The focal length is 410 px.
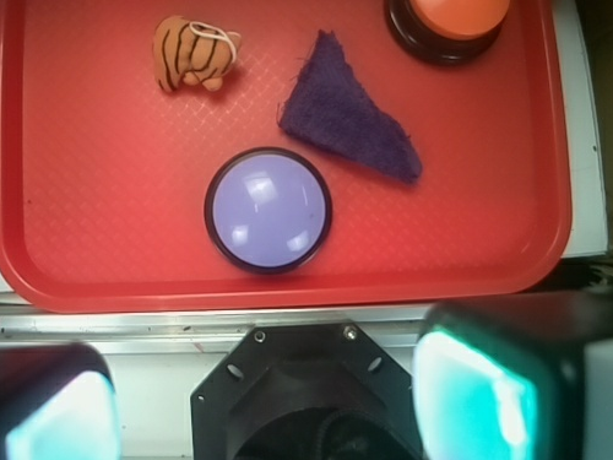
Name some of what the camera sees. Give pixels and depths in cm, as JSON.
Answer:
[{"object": "blue towel", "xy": [348, 113], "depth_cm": 28.6}, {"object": "red tray", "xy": [47, 254], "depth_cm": 27.9}, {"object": "plush tiger", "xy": [195, 50], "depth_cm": 26.4}]

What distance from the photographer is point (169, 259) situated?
0.286 metres

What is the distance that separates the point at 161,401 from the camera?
0.952 feet

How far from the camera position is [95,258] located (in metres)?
0.282

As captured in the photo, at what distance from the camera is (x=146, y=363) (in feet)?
0.949

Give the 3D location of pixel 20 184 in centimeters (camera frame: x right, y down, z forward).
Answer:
(-21.1, -3.3, 27.6)

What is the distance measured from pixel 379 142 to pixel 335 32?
3.52 inches

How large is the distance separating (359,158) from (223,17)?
0.146 m

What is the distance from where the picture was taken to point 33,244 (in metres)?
0.278

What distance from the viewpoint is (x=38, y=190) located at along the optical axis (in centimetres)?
27.8

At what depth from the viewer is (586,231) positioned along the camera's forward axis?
314 mm

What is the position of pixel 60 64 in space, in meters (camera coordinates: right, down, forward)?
(-0.184, -0.125, 0.280)

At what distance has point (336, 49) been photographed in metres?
0.289

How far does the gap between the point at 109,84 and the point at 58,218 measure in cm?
10.7

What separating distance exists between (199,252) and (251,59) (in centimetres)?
14.6
